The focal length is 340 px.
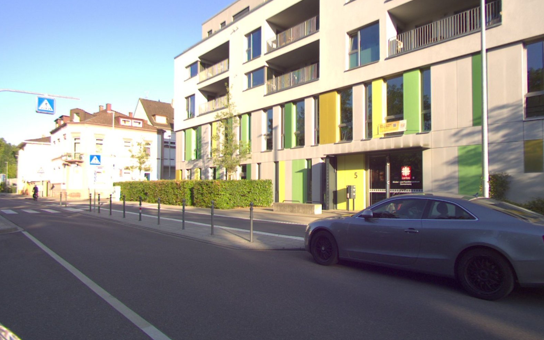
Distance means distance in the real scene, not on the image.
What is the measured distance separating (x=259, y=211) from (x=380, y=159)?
7.95 meters

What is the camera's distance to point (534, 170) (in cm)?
910

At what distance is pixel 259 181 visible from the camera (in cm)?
2485

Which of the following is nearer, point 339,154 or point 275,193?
point 339,154

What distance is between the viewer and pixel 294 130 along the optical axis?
72.7 ft

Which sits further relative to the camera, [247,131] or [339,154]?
[247,131]

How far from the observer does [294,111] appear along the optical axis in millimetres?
22202

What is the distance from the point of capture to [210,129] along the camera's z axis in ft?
98.3

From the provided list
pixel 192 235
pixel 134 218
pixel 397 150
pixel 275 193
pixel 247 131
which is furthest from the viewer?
pixel 247 131

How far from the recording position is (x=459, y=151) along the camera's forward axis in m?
14.2

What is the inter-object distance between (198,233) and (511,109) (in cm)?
1252

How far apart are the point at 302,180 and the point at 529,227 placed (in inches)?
674

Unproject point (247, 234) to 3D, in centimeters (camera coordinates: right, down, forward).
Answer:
(-78, 203, 1107)

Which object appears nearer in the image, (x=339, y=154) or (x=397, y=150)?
(x=397, y=150)

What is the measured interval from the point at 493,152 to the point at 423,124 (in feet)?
11.3

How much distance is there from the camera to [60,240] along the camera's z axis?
1007cm

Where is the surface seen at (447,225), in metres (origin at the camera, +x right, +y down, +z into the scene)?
(2.49, 0.77, 4.73)

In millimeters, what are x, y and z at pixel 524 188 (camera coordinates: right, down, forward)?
(7081, 490, 9234)

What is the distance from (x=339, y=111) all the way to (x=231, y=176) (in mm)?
8182

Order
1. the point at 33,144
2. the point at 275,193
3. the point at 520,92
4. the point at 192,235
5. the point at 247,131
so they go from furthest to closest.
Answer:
the point at 33,144, the point at 247,131, the point at 275,193, the point at 520,92, the point at 192,235

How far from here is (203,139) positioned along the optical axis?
99.3 feet

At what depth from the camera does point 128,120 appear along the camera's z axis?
171ft

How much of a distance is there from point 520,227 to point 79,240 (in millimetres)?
10595
